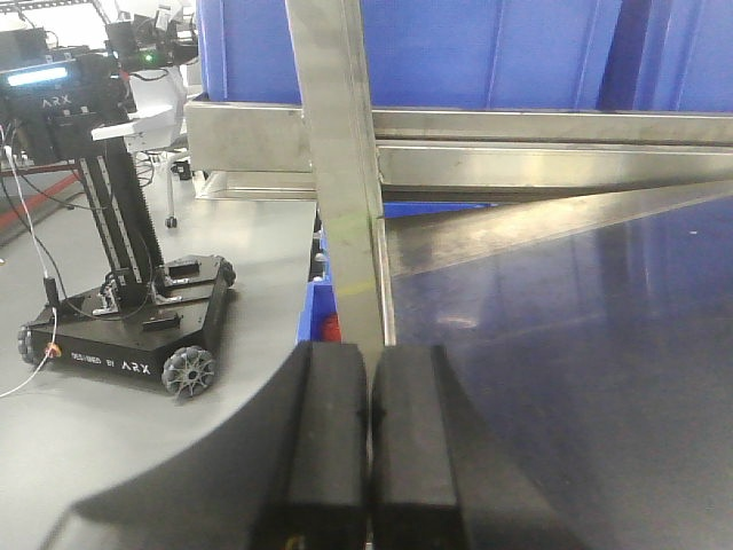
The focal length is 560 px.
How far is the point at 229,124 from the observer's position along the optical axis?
590 mm

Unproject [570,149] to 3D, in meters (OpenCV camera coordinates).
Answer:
(0.218, -0.100, 0.573)

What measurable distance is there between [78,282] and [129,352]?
2.706ft

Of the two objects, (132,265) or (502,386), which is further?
(132,265)

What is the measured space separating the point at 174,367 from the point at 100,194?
53.3cm

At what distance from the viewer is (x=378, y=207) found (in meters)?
0.579

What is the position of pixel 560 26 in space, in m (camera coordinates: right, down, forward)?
(0.221, -0.237, 0.608)

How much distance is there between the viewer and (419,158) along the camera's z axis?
568 mm

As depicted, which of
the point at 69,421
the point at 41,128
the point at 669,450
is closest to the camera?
the point at 669,450

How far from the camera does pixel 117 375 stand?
5.742ft

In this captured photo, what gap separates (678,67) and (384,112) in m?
0.318

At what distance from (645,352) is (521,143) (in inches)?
11.56

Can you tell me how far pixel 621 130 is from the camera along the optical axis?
60.4cm

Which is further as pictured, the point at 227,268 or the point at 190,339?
the point at 227,268

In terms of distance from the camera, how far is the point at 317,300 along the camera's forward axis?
1.321 meters

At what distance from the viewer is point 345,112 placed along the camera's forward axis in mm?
536

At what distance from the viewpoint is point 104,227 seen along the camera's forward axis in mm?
1675

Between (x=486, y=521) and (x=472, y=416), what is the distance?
2.5 cm

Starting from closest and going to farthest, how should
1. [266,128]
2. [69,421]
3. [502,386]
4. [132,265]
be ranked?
[502,386]
[266,128]
[69,421]
[132,265]

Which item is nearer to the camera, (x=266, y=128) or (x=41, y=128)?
(x=266, y=128)

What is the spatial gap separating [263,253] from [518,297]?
7.027 ft

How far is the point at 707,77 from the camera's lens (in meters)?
0.614

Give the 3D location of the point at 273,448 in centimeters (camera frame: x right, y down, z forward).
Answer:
(-1.1, 2.7, 7.7)
